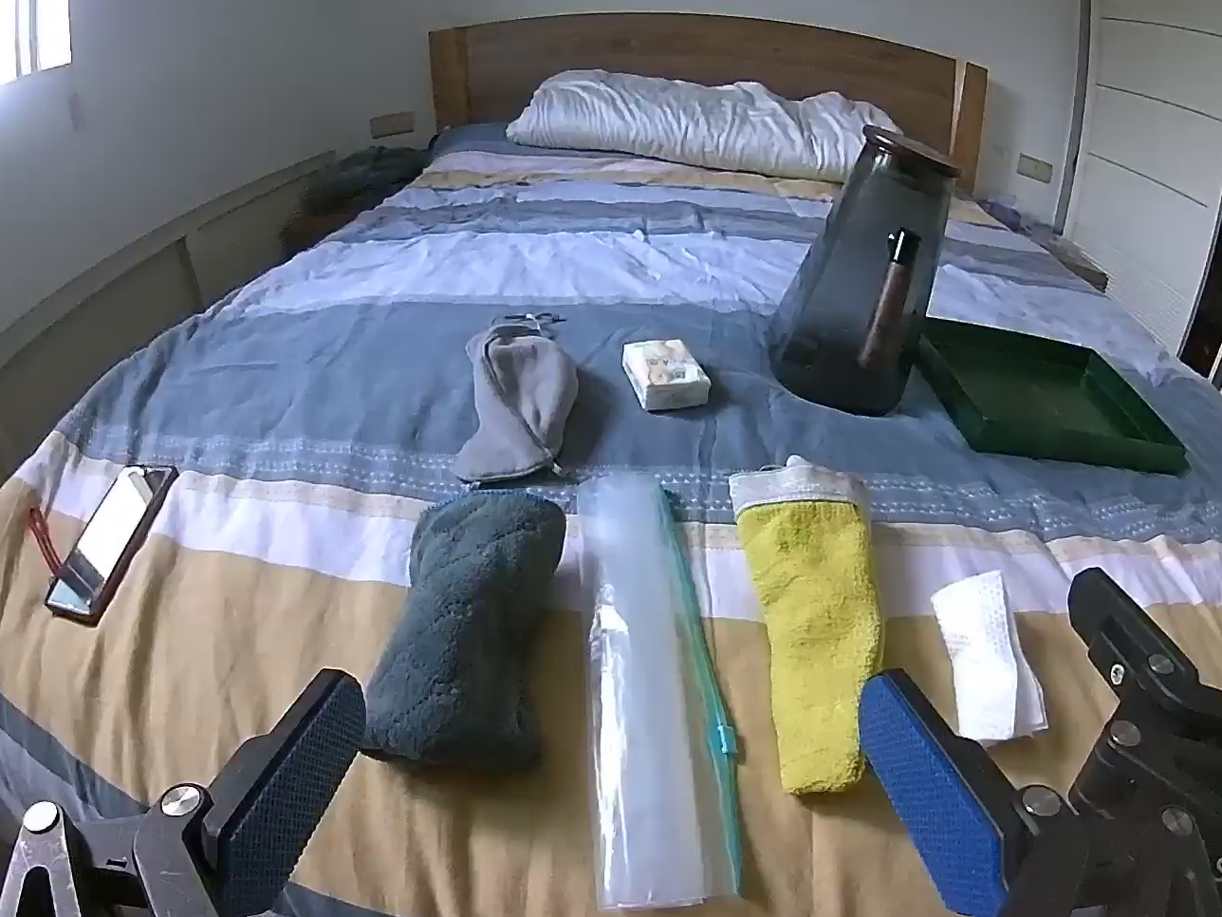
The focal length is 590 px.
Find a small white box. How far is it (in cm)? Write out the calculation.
Pixel: (666, 374)
Endpoints: (629, 379), (703, 370)
Apparent span = sqrt((703 - 629)^2 + (379 - 370)^2) = 75 px
Physical span ≈ 5.9 cm
Distance from the camera = focal length * physical span / apparent span = 590 * 5.9 / 75 = 46.4 cm
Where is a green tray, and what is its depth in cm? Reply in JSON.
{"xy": [1050, 405], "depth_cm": 49.3}
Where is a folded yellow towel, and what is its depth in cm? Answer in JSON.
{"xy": [813, 619], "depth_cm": 27.3}
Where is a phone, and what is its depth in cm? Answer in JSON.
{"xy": [111, 543], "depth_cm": 33.8}
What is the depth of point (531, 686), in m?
0.282
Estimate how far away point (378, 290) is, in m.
0.684
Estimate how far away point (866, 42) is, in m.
1.252
